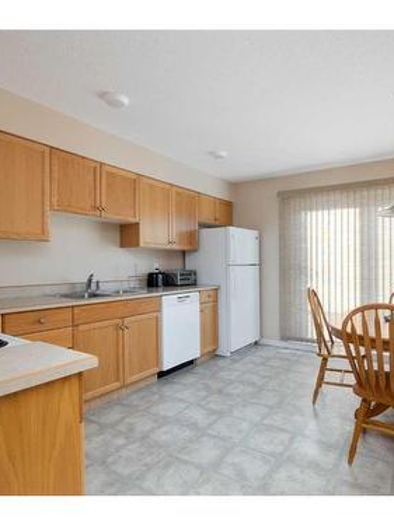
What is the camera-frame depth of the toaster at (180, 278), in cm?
369.9
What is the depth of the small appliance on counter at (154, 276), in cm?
360.2
